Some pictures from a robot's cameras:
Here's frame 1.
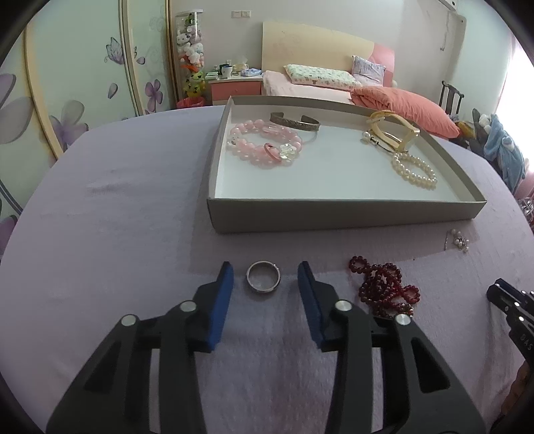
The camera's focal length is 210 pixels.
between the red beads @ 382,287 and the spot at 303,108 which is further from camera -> Ranking the red beads @ 382,287 and the spot at 303,108 by depth, the farther comes out as the spot at 303,108.
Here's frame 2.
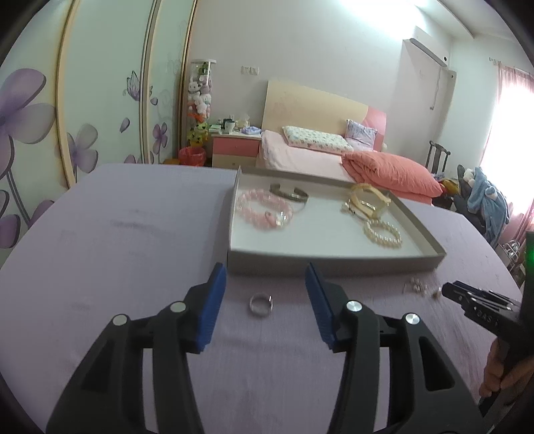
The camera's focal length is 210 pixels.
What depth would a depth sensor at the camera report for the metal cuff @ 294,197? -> The z-distance from the camera to the metal cuff @ 294,197 is 320 mm.
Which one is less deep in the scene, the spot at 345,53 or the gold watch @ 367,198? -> Comparing how far the spot at 345,53 and the gold watch @ 367,198 are from the camera, the nearer is the gold watch @ 367,198.
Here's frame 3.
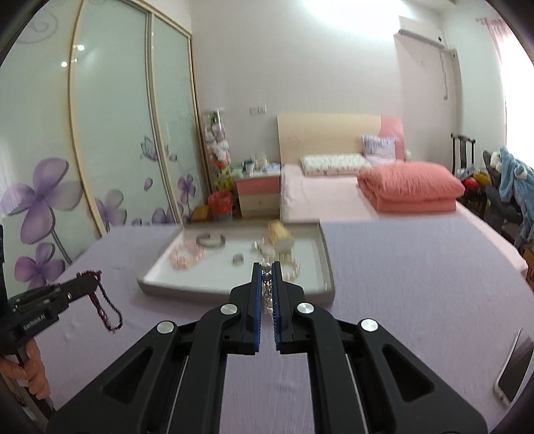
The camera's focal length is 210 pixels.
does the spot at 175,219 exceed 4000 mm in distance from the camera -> No.
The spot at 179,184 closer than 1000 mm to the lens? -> No.
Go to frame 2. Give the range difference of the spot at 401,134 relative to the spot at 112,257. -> The additional distance from the camera to the spot at 401,134, beyond the spot at 112,257, is 2001 mm.
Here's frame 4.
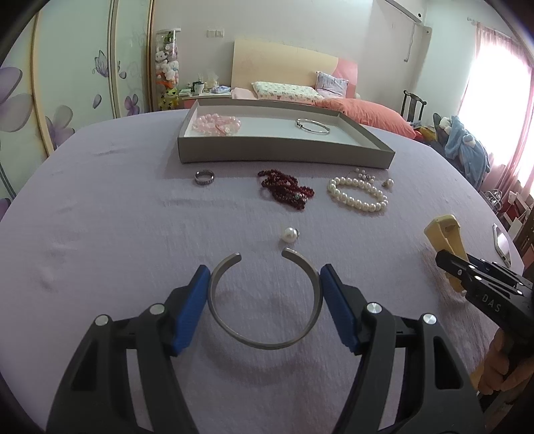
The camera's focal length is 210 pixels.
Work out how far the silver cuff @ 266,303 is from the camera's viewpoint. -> The silver cuff @ 266,303 sits 130 mm from the camera.
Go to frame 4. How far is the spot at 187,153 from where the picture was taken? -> The z-distance from the camera to the spot at 187,153 is 225 mm.
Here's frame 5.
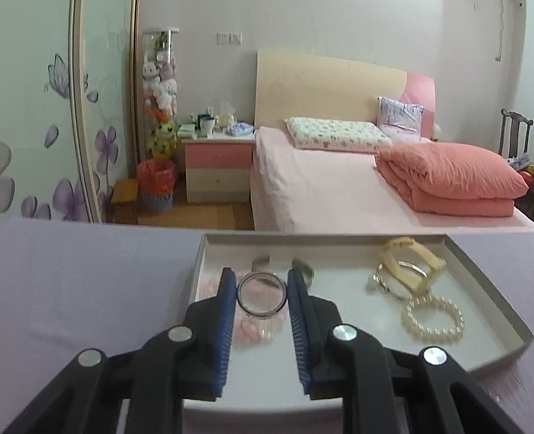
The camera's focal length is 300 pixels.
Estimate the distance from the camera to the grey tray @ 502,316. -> From the lens, the grey tray @ 502,316 is about 242 mm away.
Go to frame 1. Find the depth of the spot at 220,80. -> Judging by eye, the spot at 220,80 is 1441 mm from the camera.
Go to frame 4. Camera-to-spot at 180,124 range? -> From the lens, the spot at 180,124 is about 328 mm away.
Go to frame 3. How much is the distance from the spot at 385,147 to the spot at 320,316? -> The vector from the spot at 385,147 to the spot at 320,316 has a length of 2348 mm.
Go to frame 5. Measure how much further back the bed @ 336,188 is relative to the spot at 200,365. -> Along the depth axis, the bed @ 336,188 lies beyond the spot at 200,365 by 1248 mm.
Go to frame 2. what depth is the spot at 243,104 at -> Relative to the camera, the spot at 243,104 sits at a depth of 1911 mm.
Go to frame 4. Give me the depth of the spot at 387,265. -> The range from the camera to the spot at 387,265 is 162 mm.
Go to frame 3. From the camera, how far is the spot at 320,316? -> The distance from the camera to the spot at 320,316 comes out to 69 mm.
